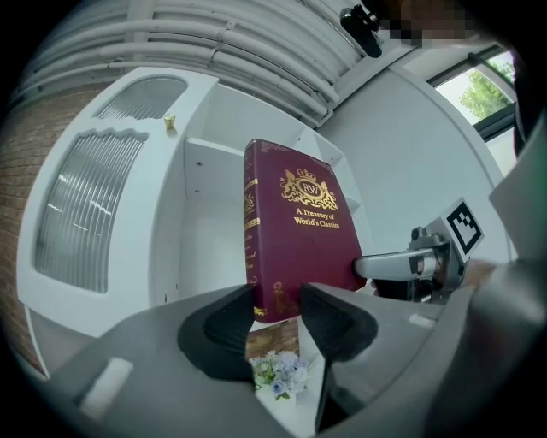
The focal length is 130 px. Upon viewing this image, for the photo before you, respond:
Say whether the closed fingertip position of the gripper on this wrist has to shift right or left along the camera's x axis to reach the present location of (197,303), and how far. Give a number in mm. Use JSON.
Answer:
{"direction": "left", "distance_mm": 48}

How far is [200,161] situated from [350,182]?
2.141 ft

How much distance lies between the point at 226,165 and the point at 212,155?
1.59 inches

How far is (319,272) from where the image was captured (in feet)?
0.366

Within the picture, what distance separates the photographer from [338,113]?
0.987m

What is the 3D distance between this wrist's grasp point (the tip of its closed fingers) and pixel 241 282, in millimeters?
340

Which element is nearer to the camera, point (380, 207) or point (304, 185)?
point (304, 185)

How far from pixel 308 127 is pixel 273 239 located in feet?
1.926

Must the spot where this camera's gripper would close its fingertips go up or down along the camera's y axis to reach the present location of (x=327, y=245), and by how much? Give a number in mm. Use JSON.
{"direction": "up", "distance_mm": 27}

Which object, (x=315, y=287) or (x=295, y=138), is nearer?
(x=315, y=287)

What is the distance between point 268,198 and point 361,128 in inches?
48.55

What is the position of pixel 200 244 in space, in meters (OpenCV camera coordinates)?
(-0.228, 0.075, 0.360)

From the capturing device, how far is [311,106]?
2.737 ft

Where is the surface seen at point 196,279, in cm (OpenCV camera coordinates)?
(-22.9, 17.4, 32.3)

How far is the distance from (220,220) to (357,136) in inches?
46.48

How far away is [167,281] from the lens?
179mm

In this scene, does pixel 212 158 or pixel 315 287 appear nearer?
pixel 315 287

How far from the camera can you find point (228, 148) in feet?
0.770

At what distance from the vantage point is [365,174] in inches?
31.56

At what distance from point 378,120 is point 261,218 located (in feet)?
4.085

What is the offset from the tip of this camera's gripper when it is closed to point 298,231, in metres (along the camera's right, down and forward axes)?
(0.014, -0.043, 0.007)

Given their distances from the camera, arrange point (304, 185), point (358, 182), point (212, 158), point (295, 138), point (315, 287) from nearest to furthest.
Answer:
point (315, 287) → point (304, 185) → point (212, 158) → point (295, 138) → point (358, 182)

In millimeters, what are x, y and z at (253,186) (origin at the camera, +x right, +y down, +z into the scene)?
(-20, -30, 116)

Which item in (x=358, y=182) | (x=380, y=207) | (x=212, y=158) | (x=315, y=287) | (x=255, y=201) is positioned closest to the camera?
(x=315, y=287)

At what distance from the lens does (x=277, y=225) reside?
0.365 feet

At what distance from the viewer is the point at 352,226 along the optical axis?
0.151 metres

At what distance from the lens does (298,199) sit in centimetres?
12.8
